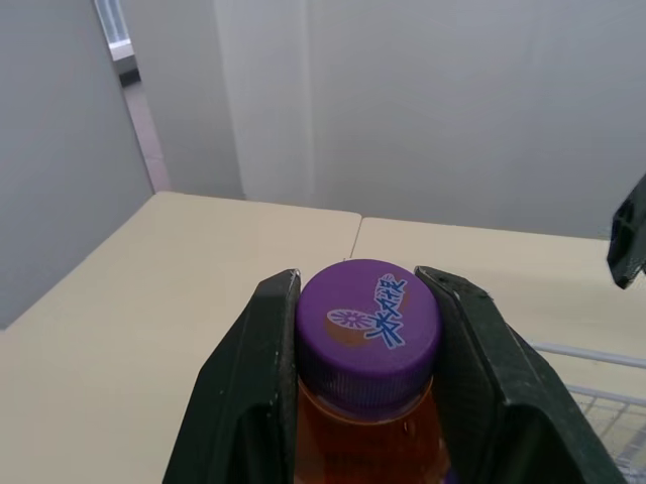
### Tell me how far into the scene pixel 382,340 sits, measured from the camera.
7.4 cm

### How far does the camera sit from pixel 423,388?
7.9 cm

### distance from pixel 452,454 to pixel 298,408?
3.2 cm

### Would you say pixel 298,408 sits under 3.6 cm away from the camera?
no

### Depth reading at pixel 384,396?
7.4 cm

